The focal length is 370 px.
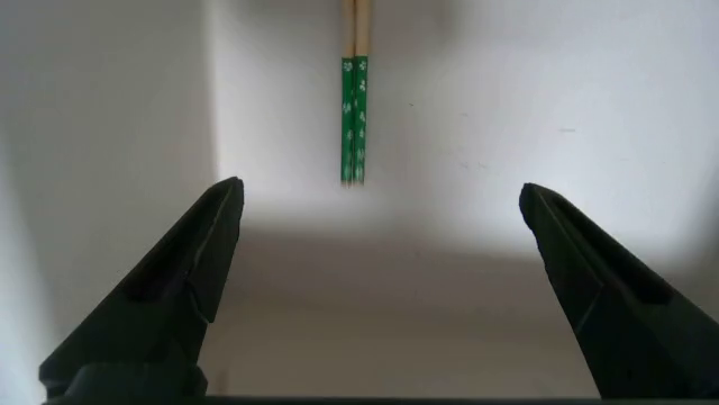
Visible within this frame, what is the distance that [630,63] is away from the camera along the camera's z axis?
211mm

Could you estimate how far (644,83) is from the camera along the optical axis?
215 mm

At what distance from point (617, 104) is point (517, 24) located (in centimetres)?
8.0

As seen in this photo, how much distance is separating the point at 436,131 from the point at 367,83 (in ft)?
0.173

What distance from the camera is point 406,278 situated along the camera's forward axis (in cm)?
27.2

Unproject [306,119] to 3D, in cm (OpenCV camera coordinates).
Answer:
(-3.4, -5.5, 23.9)

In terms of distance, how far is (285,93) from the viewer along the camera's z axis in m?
0.233

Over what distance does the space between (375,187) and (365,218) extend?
0.080ft

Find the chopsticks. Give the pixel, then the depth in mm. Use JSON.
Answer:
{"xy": [354, 101], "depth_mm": 226}

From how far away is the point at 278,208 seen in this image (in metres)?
0.263

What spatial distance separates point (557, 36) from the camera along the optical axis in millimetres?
208

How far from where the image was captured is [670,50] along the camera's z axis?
0.679 ft

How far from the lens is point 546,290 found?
264 millimetres

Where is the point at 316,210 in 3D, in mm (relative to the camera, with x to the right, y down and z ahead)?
(-30, 5, 263)

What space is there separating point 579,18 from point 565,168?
0.290 feet
